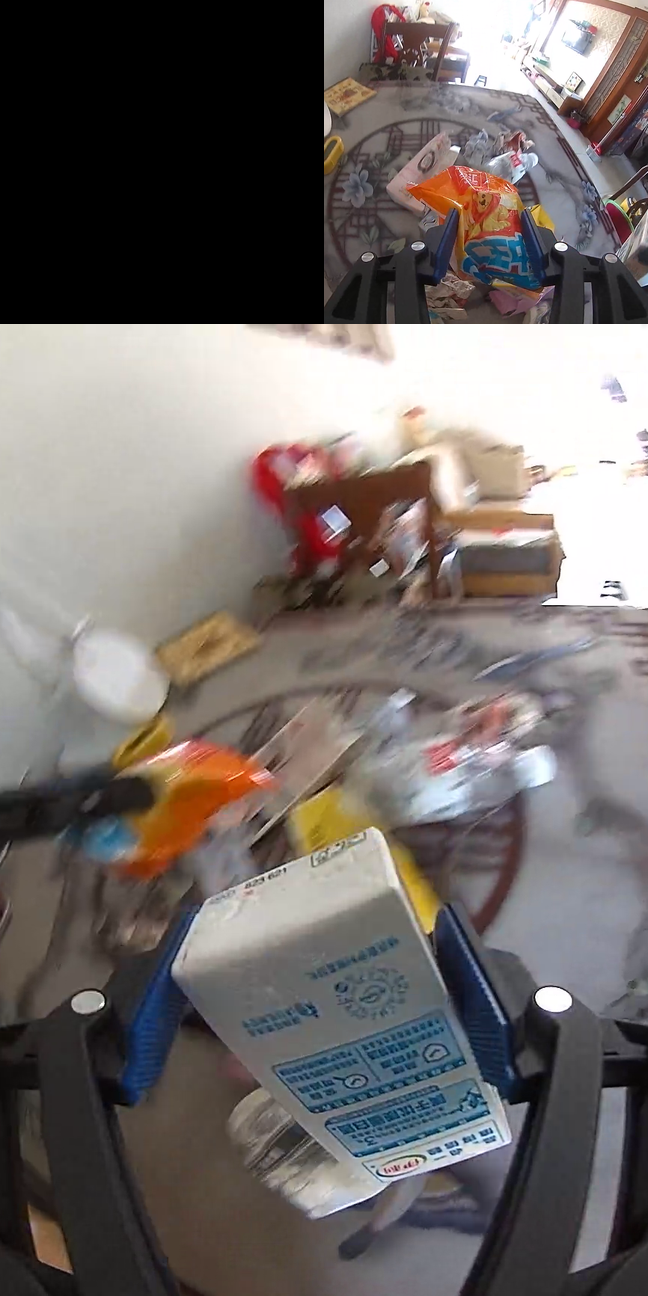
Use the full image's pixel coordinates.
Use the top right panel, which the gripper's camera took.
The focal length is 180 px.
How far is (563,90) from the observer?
8.051 feet

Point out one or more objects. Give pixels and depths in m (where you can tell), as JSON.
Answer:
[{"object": "book", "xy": [348, 95], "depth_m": 0.403}, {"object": "pink carton", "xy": [424, 172], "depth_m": 0.279}, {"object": "yellow holder", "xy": [329, 155]}, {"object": "patterned table", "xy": [561, 184], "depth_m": 0.415}, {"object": "orange snack bag", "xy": [473, 189], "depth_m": 0.135}, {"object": "crushed plastic bottle", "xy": [513, 161], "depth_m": 0.331}]

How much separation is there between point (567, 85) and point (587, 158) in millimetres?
1456

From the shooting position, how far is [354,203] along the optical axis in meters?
0.238

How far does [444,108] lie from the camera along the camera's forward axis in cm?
48.6

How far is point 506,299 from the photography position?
0.682ft

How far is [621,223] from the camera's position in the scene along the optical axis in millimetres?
547

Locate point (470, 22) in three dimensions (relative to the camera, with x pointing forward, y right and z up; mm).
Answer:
(3802, -462, 3989)

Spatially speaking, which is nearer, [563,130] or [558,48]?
[563,130]

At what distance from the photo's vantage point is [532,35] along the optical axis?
356.8 cm

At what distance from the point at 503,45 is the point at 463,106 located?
15.266 feet

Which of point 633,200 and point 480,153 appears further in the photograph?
point 633,200

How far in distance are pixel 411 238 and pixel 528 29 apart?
5.348 metres

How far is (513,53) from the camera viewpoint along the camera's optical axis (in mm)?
4034

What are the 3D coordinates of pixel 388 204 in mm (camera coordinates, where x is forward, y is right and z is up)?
(261, -169, -72)

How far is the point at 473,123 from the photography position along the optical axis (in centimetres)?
47.1

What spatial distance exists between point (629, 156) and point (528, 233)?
3667mm

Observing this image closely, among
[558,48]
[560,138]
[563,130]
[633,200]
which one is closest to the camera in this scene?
[560,138]
